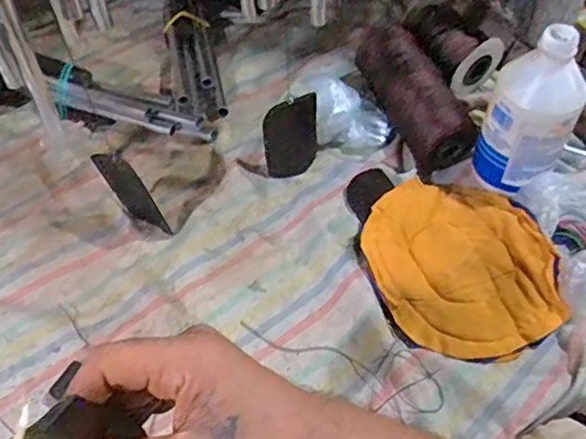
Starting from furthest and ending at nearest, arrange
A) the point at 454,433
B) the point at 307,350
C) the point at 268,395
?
the point at 307,350 → the point at 454,433 → the point at 268,395

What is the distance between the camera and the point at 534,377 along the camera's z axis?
1.548 feet

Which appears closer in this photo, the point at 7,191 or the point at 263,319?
the point at 263,319

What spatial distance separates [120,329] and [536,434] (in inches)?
12.72

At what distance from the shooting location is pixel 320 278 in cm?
52.7

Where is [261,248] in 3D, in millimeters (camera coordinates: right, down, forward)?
(-27, 25, 540)

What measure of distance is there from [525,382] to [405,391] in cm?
9.5

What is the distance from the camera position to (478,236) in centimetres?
54.4

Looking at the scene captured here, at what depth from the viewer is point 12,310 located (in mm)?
508

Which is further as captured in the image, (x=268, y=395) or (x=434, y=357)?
(x=434, y=357)

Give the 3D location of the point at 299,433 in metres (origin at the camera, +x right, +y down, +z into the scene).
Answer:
(0.003, 0.099, 0.287)

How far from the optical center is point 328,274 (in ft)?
1.724

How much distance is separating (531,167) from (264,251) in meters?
0.239

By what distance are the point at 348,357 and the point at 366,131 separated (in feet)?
0.763

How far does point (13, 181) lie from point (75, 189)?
0.069 metres

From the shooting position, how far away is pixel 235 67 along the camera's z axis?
686 millimetres

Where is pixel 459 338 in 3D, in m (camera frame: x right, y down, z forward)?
(0.131, 0.094, 0.487)

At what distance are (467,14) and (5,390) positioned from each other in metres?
0.574

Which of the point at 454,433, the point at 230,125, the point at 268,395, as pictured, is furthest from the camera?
the point at 230,125

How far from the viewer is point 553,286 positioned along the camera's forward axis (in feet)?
1.619

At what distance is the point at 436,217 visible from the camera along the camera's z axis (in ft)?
1.825

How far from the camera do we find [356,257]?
52.3 cm
